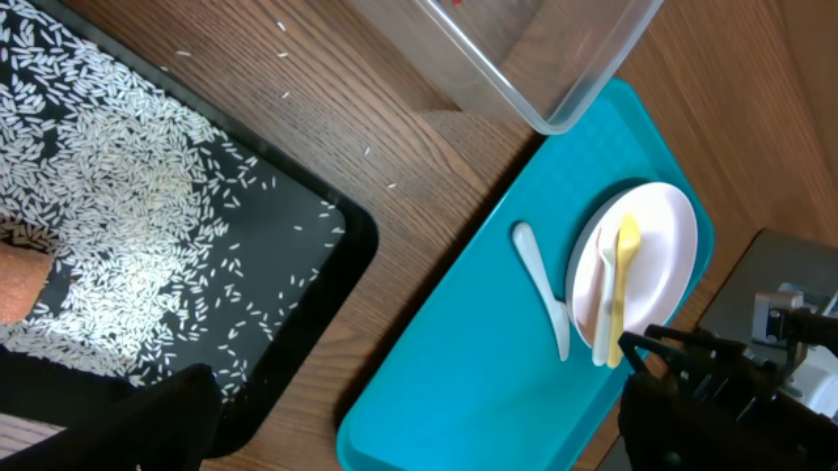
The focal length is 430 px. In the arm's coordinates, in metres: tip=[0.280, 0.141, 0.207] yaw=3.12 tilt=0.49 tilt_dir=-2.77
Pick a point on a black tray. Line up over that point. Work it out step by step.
Black tray: pixel (56, 394)
Going straight down, the gripper lands at: (274, 208)
Offset right in the picture ≈ -0.127 m
Offset up in the picture ≈ -0.093 m
Picture right, in the arm's axes = (cos(yaw), sin(yaw)) = (cos(3.12), sin(3.12)) = (-1.000, 0.022)
Picture up, in the arm's axes = (-sin(yaw), cos(yaw)) = (-0.022, -1.000)
Move = offset right × picture right + offset up × picture up = -0.127 × (-1.000, 0.022) + (-0.093) × (-0.022, -1.000) = (0.129, 0.090) m
Target = tip + move = (0.280, 0.141) + (0.129, 0.090) = (0.409, 0.231) m
Length of the move = √(0.129² + 0.090²) = 0.157 m
Lined up before the move (within 0.02 m)? 0.157 ≥ 0.02, so no
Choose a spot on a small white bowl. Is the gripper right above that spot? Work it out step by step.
Small white bowl: pixel (656, 202)
Going straight down, the gripper lands at: (274, 208)
Offset right in the picture ≈ 0.369 m
Offset up in the picture ≈ -0.021 m
Picture right, in the arm's axes = (cos(yaw), sin(yaw)) = (cos(3.12), sin(3.12)) = (-1.000, 0.022)
Picture up, in the arm's axes = (-sin(yaw), cos(yaw)) = (-0.022, -1.000)
Move = offset right × picture right + offset up × picture up = 0.369 × (-1.000, 0.022) + (-0.021) × (-0.022, -1.000) = (-0.369, 0.029) m
Target = tip + move = (0.280, 0.141) + (-0.369, 0.029) = (-0.089, 0.170) m
Length of the move = √((-0.369)² + 0.029²) = 0.370 m
Lined up (within 0.02 m)? 0.370 ≥ 0.02, so no
